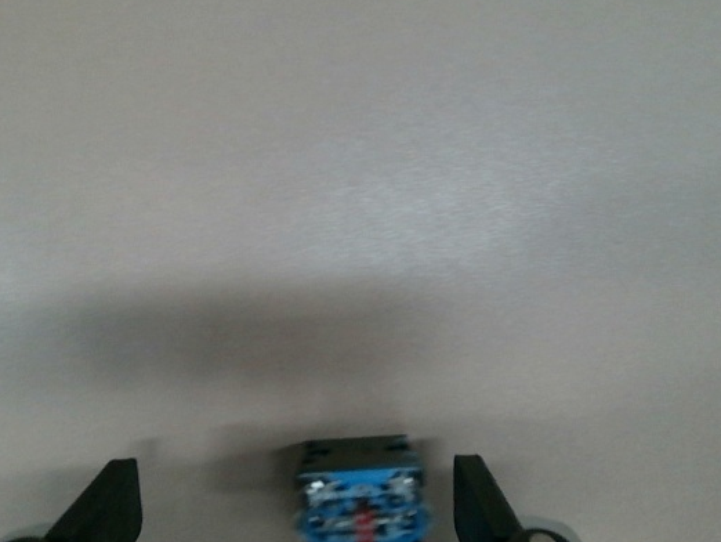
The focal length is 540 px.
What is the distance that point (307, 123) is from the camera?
0.541 feet

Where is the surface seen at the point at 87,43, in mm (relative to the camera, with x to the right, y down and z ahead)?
(-85, -71, 161)

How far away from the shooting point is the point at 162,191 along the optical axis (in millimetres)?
163

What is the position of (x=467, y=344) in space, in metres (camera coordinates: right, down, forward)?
(0.033, 0.023, 0.168)

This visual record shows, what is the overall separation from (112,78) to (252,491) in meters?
0.14

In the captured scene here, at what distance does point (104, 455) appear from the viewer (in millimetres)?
163

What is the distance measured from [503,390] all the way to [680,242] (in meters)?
0.07

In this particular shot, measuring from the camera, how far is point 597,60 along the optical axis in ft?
0.56

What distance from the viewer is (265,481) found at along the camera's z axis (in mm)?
166

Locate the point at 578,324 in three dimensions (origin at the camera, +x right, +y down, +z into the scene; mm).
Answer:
(68, 17, 170)

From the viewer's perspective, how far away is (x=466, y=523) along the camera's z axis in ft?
0.44

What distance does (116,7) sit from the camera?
0.16 metres

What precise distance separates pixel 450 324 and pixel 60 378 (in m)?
0.12

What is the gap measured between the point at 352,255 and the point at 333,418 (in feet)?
0.17

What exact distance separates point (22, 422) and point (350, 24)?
0.529 feet

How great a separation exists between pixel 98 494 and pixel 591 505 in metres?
0.14

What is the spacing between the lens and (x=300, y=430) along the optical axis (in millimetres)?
166

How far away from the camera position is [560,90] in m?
0.17
